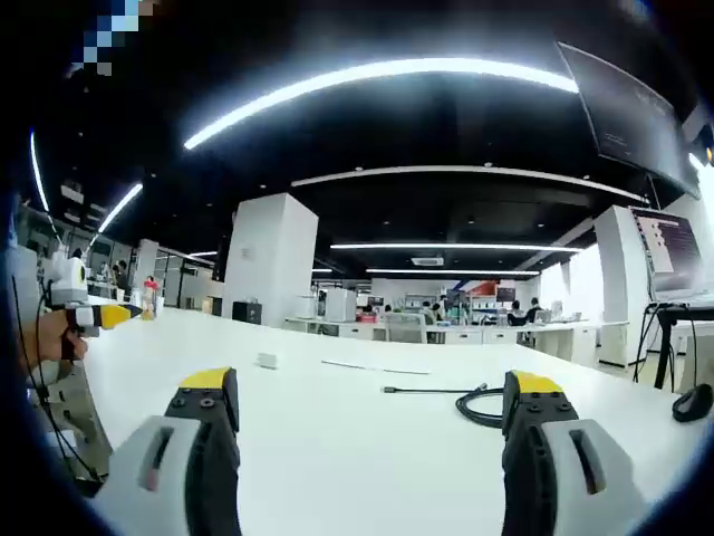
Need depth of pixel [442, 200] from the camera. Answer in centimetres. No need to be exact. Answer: 357
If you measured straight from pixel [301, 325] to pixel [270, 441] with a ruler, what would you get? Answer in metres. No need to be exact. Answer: 3.17
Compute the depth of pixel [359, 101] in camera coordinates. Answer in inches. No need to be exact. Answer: 76
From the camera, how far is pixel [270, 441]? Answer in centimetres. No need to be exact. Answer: 19
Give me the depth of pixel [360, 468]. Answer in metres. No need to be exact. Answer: 0.16
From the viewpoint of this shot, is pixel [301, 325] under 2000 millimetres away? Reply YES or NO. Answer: NO.
